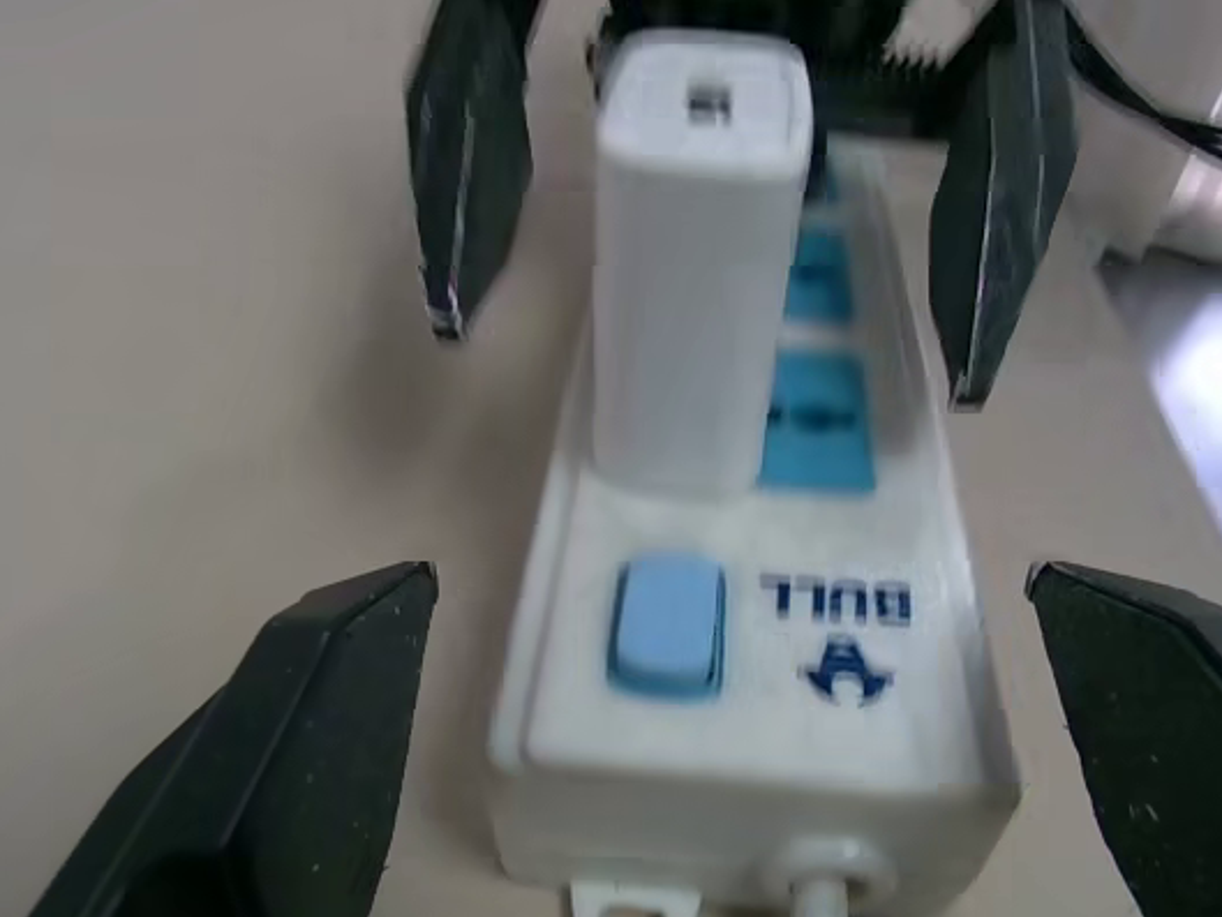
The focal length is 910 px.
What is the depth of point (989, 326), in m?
0.126
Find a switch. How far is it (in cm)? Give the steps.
Location: (666, 624)
Edges: (613, 620), (721, 626)
Apparent size = √((721 − 613)² + (626 − 620)²) = 108 px
Real size ≈ 1.2 cm
Distance = focal length × real size / apparent size = 910 × 1.2 / 108 = 10.1 cm
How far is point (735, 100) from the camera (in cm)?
9.4
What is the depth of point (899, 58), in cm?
15.1
